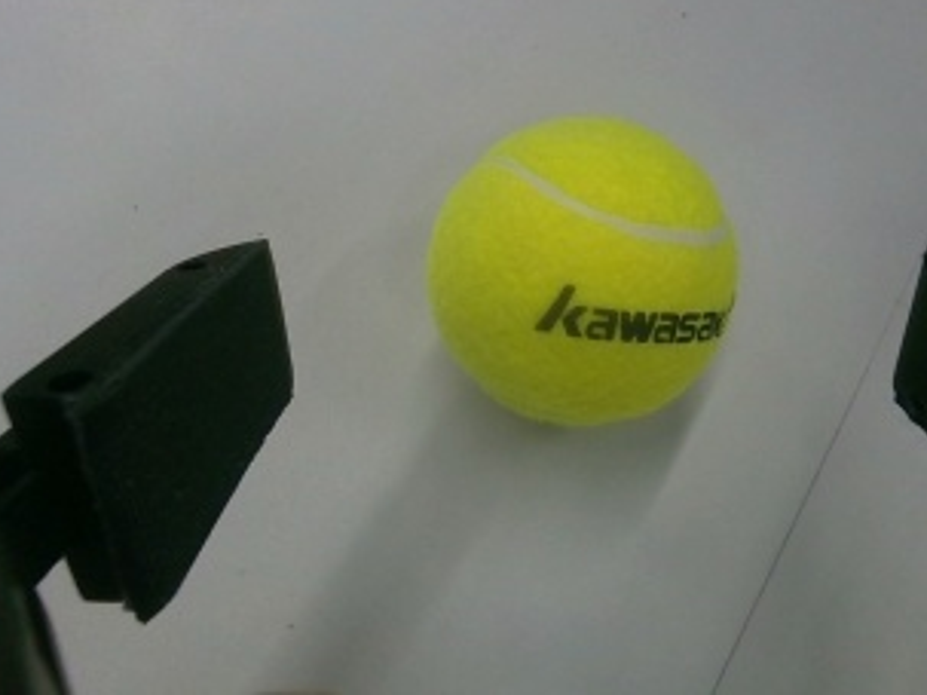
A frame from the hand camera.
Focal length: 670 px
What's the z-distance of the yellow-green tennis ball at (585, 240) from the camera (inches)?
4.6 in
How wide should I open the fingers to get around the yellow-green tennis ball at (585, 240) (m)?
0.060 m
